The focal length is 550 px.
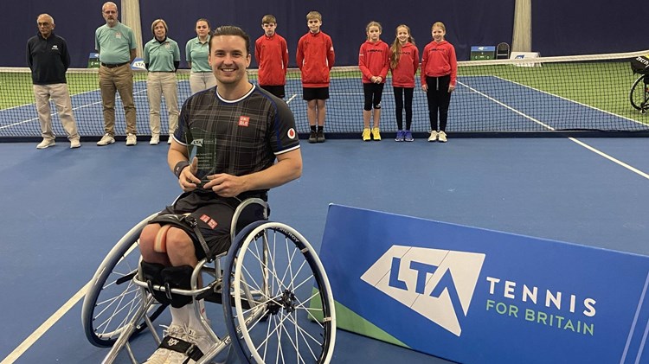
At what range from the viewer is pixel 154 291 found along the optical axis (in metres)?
2.16

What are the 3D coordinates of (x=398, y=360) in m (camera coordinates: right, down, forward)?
(0.34, 0.82, 2.53)

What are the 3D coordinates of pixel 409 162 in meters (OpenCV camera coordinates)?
(0.94, -0.21, 6.09)

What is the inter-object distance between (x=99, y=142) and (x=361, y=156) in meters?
3.45

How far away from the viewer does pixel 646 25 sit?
1802 cm

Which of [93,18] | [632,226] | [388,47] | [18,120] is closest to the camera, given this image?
[632,226]

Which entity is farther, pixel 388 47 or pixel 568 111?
pixel 568 111

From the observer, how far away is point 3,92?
1301 centimetres

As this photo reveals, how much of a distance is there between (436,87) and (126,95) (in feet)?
13.2

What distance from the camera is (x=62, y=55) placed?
23.1ft

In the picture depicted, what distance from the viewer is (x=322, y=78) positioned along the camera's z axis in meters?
7.13

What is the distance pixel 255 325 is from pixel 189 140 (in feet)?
3.32

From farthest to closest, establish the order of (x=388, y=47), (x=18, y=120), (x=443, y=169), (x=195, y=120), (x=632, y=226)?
1. (x=18, y=120)
2. (x=388, y=47)
3. (x=443, y=169)
4. (x=632, y=226)
5. (x=195, y=120)

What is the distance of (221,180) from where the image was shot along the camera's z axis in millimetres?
2236

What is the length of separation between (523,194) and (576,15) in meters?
16.0

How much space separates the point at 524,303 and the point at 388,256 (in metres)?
0.65

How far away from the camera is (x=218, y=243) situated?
2225mm

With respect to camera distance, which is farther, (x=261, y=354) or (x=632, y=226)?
(x=632, y=226)

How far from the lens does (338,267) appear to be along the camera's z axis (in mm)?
2779

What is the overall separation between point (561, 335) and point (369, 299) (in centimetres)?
88

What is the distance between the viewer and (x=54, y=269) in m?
3.51

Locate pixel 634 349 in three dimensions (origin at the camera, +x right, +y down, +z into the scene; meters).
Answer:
(1.16, 0.63, 2.07)

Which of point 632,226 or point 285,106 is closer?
point 285,106
